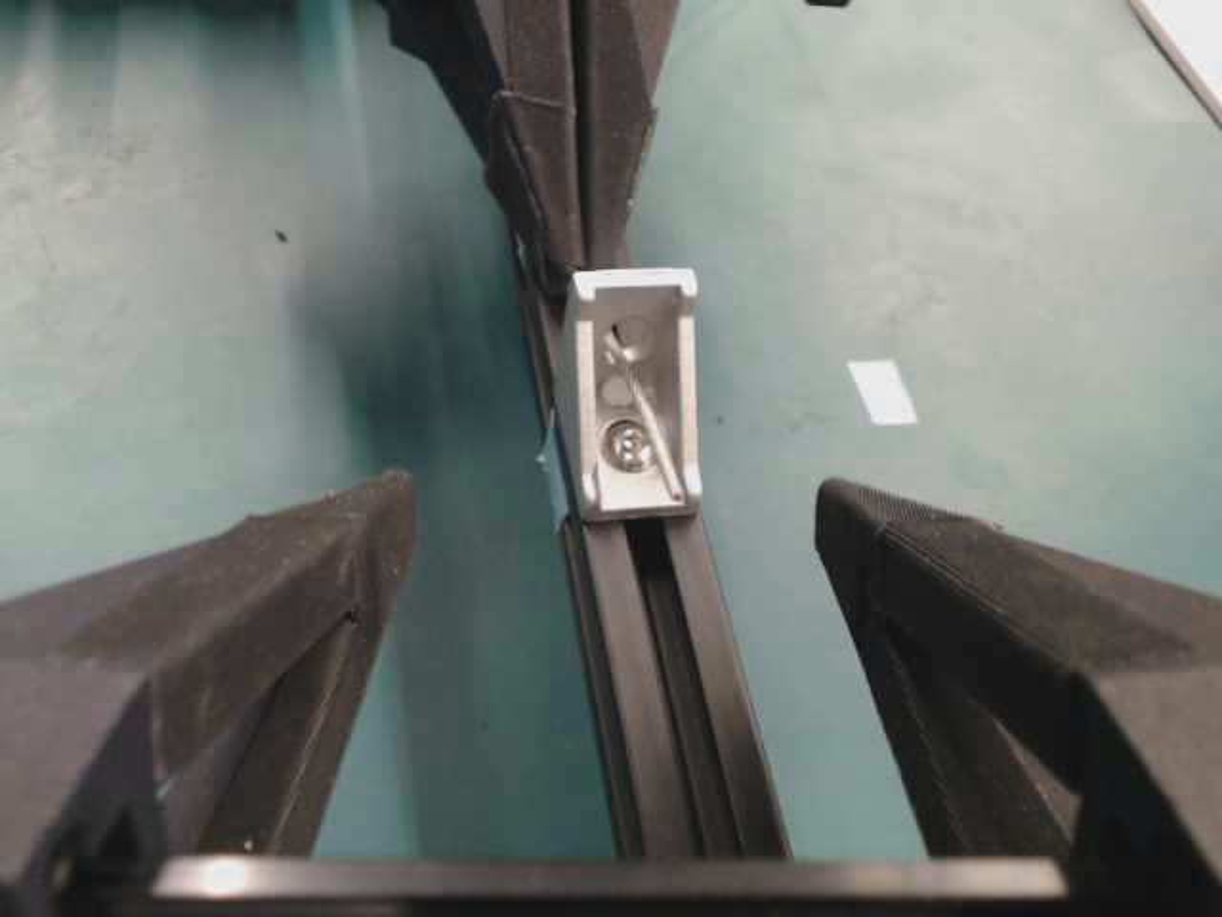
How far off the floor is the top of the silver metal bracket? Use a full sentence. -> The top of the silver metal bracket is 6 centimeters above the floor.
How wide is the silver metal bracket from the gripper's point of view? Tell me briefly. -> The silver metal bracket is roughly 2 centimeters across.
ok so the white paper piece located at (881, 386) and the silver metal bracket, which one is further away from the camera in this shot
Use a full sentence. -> Comparing the white paper piece located at (881, 386) with the silver metal bracket, the object at greater depth is the white paper piece.
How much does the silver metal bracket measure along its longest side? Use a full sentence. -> At its longest, the silver metal bracket measures roughly 4 centimeters.
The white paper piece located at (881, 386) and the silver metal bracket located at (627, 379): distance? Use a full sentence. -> The real-world distance between the white paper piece located at (881, 386) and the silver metal bracket located at (627, 379) is approximately 9 centimeters.
